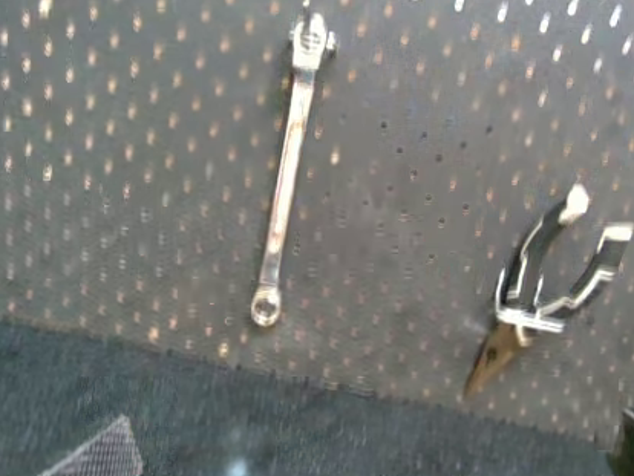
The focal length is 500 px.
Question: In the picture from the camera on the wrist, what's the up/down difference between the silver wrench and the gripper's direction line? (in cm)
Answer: up by 6.1 cm

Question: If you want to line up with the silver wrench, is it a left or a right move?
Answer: left

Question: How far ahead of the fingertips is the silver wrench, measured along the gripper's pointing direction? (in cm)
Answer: ~24.2 cm

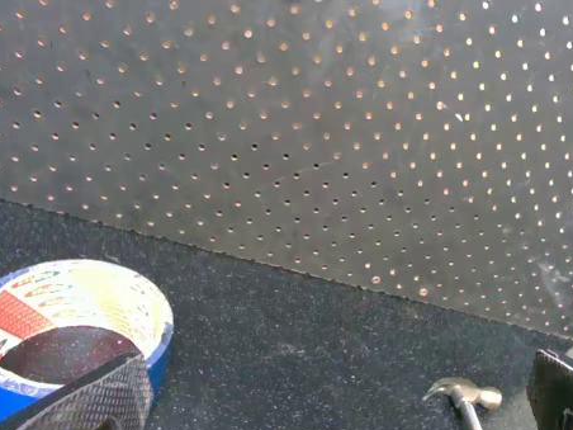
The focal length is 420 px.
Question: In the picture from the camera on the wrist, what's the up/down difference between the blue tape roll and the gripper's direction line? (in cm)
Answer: down by 6.4 cm

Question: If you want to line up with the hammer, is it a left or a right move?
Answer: right

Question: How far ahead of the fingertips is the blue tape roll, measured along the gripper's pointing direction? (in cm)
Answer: ~4.2 cm

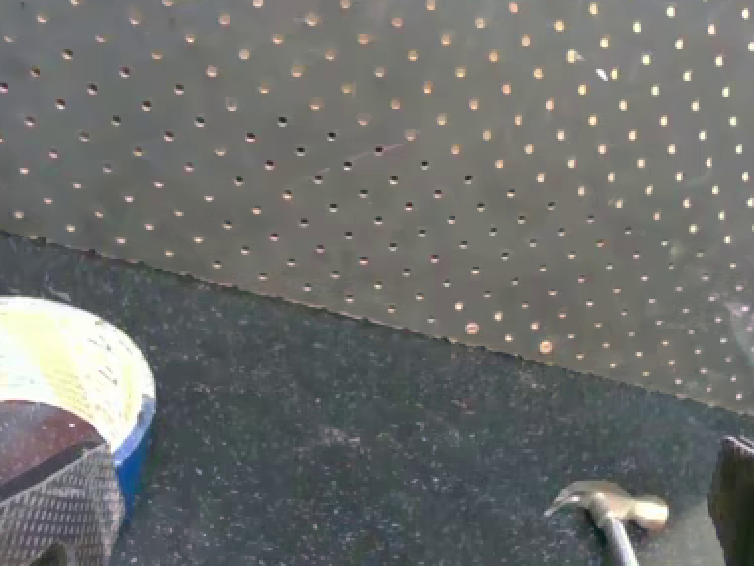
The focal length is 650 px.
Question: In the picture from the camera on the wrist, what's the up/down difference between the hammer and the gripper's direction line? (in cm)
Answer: down by 18.1 cm

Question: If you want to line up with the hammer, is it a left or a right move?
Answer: right

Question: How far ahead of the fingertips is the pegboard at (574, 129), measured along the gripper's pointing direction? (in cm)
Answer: ~25.9 cm

